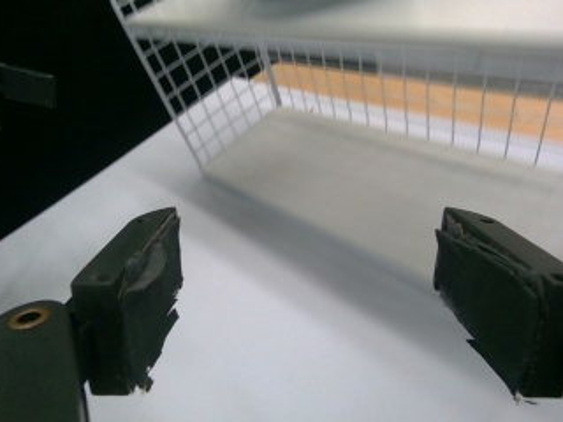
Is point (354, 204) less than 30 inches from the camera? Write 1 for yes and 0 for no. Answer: 1
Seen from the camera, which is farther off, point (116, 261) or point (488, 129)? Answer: Point (488, 129)
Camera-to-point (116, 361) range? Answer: 2.7 inches
